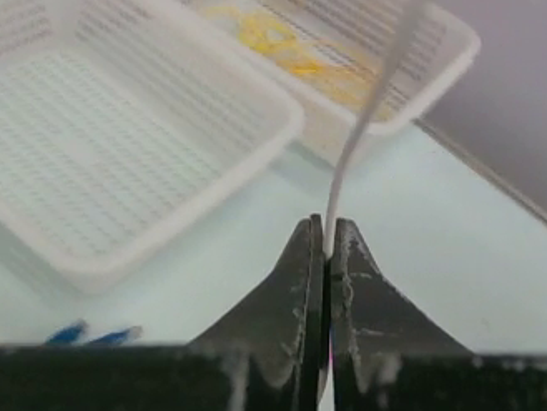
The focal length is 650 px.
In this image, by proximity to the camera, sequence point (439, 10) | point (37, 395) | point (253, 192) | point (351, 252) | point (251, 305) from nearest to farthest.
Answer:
point (37, 395) → point (251, 305) → point (351, 252) → point (253, 192) → point (439, 10)

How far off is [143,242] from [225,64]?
22.3 centimetres

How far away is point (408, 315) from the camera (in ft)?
0.30

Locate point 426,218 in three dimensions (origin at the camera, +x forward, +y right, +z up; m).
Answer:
(0.677, 0.162, -0.014)

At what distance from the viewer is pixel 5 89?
67.0 cm

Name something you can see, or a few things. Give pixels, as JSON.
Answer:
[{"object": "thin white cable", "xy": [379, 89]}]

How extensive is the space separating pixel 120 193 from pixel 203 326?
15.3cm

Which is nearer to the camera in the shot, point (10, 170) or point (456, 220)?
point (10, 170)

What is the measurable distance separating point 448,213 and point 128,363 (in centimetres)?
68.2

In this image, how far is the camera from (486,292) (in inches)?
24.85

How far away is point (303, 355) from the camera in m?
0.08

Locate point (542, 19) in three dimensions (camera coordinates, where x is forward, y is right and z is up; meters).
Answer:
(0.682, 0.299, 0.206)

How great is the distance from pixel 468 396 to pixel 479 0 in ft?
2.53

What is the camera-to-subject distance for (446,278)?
0.63m

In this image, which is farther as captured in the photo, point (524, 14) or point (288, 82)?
point (524, 14)

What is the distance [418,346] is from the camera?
7.9cm

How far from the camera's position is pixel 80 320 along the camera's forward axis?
53.7 centimetres

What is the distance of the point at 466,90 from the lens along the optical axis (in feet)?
2.62
